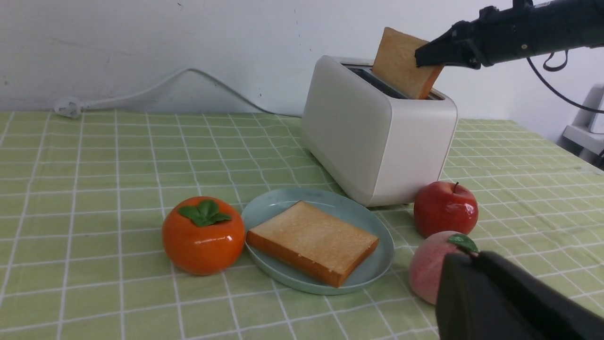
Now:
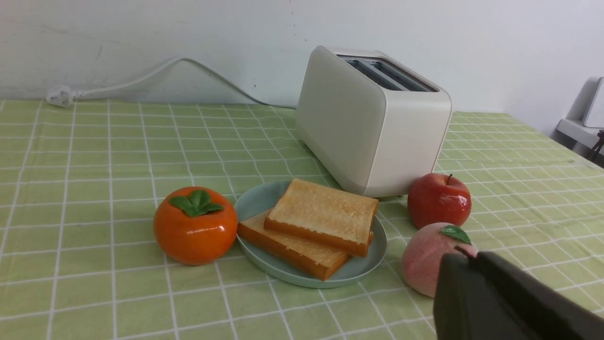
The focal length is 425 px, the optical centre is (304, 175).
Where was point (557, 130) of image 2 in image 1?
[563, 136]
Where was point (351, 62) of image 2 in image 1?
[356, 71]
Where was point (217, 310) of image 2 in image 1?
[224, 320]
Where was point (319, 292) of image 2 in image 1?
[325, 300]
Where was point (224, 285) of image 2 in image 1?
[232, 295]
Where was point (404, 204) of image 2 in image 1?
[410, 212]
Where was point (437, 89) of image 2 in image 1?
[442, 98]
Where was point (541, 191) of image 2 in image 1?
[548, 198]
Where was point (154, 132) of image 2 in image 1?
[160, 142]
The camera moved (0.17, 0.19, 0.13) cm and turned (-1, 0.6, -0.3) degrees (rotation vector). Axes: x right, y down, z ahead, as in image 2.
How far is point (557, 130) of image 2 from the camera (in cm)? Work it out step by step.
Match in image 1: (563, 136)
Lens distortion: small
With the camera's turn undone = (563, 136) rotated by (1, -0.6, 0.3) degrees = (558, 130)
Disparity in x = 558 - 557 = 1 px, too small to triangulate
Depth by eye ≈ 126.2 cm
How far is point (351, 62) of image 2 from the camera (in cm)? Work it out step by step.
Match in image 1: (356, 71)
Lens distortion: small
With the camera's turn undone = (356, 71) rotated by (1, -0.6, 0.3) degrees = (352, 64)
Disparity in y = 64 - 62 = 2 px, too small to triangulate
Depth by eye ≈ 62.3 cm
